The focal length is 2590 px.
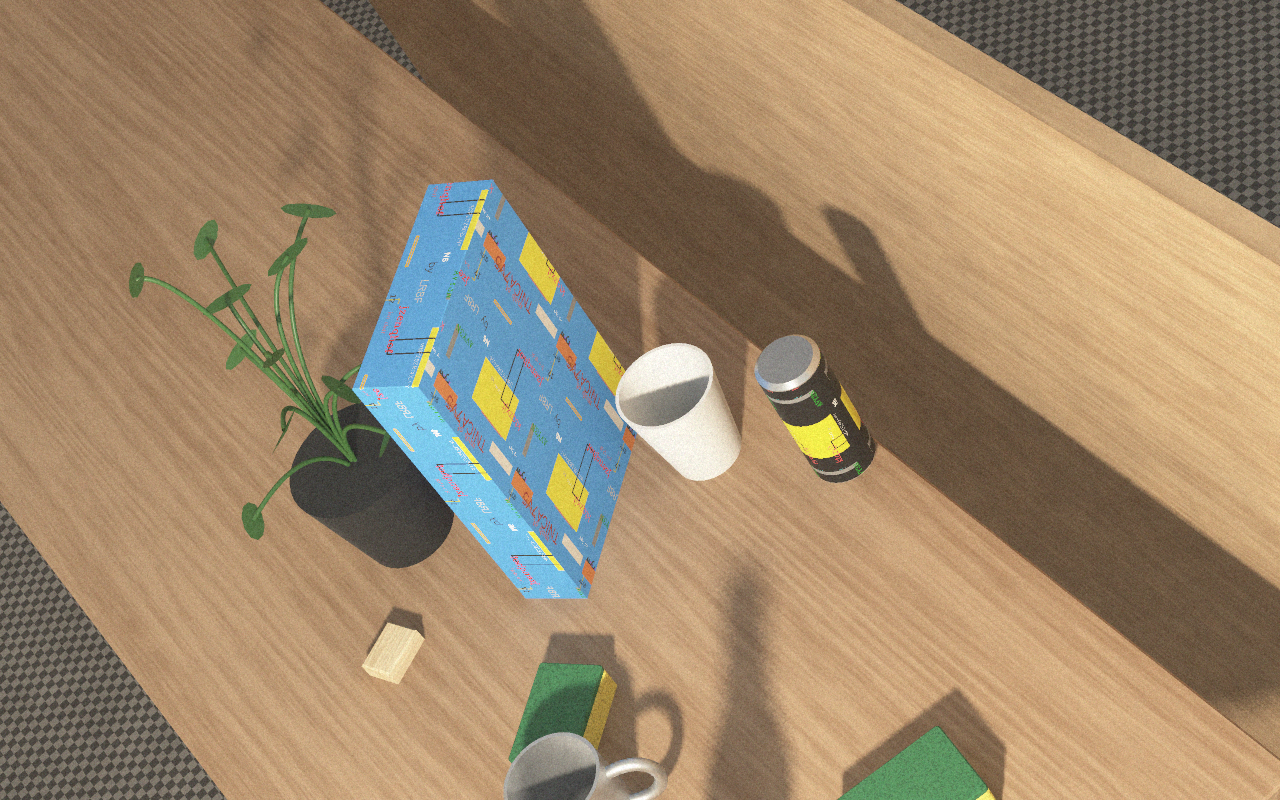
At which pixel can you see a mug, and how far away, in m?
[575, 772], 1.948 m

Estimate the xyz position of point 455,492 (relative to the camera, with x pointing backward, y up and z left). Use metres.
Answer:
(-1.984, -0.071, 0.141)

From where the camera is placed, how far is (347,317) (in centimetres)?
239.5

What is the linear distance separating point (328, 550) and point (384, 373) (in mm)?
380

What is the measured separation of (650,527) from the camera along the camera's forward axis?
6.873 feet

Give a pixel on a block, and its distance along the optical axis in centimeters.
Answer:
(393,652), 210.5 centimeters

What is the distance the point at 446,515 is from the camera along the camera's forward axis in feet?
7.133

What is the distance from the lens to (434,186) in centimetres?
198.8

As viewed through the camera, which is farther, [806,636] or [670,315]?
[670,315]

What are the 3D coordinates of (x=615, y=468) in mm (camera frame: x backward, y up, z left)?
(-2125, -56, 20)

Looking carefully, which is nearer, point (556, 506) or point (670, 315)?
point (556, 506)

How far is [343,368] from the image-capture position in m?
2.356

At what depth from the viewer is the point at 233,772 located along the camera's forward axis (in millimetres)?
2124

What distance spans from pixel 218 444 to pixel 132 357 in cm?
18.0

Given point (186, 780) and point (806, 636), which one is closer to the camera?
point (806, 636)

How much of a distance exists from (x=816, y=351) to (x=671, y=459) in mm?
185

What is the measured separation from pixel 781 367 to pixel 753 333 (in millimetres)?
940

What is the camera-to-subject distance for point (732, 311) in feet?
9.508

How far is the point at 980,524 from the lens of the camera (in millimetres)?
1962
